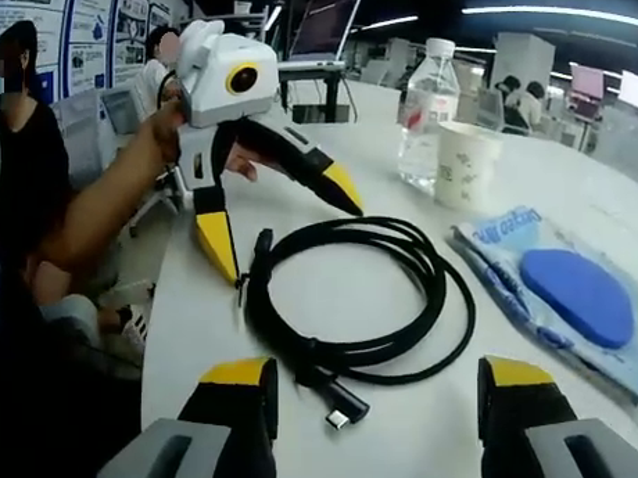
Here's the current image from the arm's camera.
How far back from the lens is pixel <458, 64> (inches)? Depth: 151.1 inches.
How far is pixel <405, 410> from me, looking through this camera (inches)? Around 4.5 inches.
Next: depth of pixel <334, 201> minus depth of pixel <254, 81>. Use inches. The gap is 1.7 inches.
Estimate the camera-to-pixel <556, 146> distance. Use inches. Somewhere near 28.5 inches.
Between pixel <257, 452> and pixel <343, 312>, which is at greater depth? Pixel <343, 312> is deeper.
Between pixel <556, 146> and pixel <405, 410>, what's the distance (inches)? Around 41.4 inches.
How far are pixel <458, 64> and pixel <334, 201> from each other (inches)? Around 200.7 inches.
